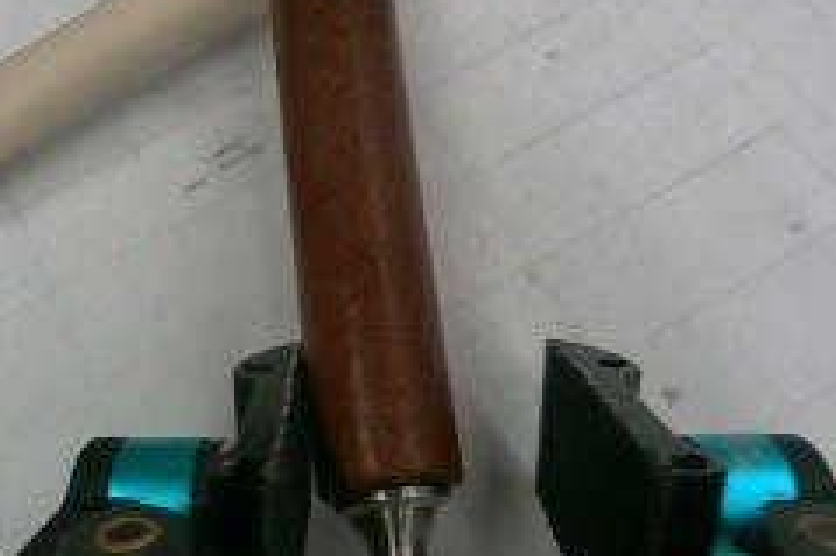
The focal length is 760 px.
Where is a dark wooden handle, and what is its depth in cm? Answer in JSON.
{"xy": [369, 291], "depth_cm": 8.3}
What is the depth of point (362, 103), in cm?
9.2
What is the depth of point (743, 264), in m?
0.117
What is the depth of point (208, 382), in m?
0.122
